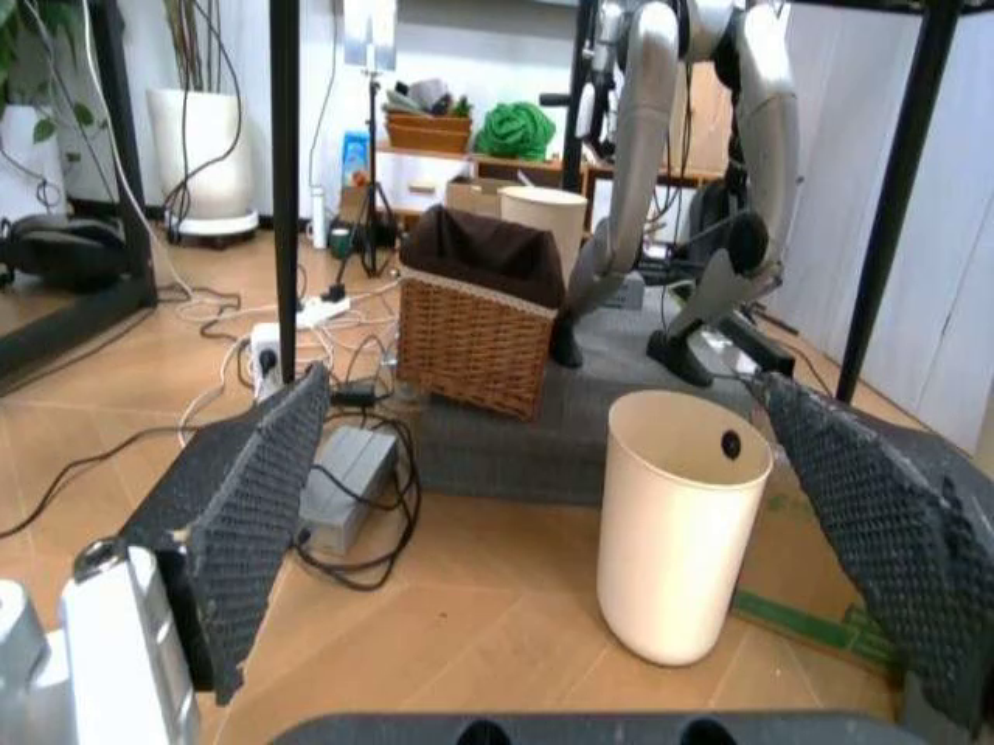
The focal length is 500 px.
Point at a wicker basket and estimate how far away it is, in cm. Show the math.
Pixel: (474, 342)
Edge pixels: (402, 325), (544, 364)
Size in the image = √((544 - 402)² + (364 - 325)²) = 147 px
Physical size ≈ 28.7 cm
Depth = focal length × physical size / size in the image = 500 × 28.7 / 147 = 97.6 cm
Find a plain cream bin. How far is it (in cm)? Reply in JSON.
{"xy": [681, 500], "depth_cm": 63.8}
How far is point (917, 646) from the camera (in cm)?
8.4
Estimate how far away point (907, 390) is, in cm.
149.6
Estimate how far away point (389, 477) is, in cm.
103.7
